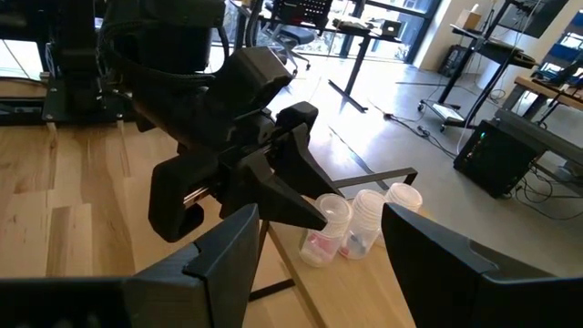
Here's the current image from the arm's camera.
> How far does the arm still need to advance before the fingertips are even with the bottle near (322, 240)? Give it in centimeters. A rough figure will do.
I'd say 11 centimeters.
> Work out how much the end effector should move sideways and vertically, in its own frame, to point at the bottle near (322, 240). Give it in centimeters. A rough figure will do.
It's 1 centimeter to the right and 9 centimeters down.
